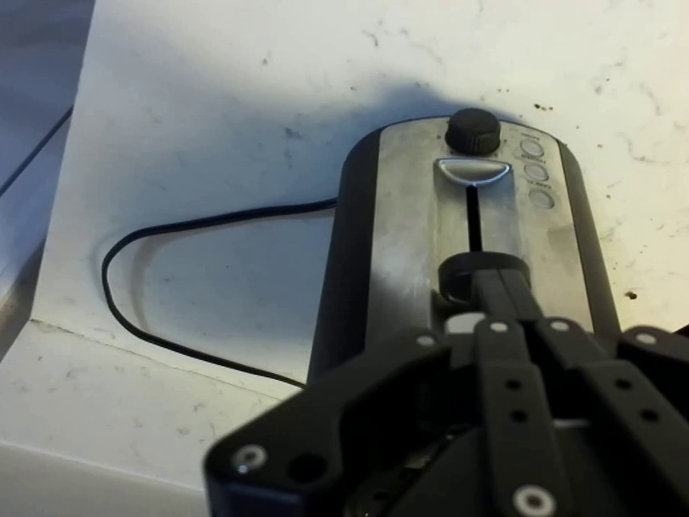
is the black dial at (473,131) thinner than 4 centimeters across yes
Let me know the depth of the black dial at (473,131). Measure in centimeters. ~26.6 centimeters
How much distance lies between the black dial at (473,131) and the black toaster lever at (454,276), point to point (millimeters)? ~97 millimeters
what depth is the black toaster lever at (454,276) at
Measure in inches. ~8.0 inches
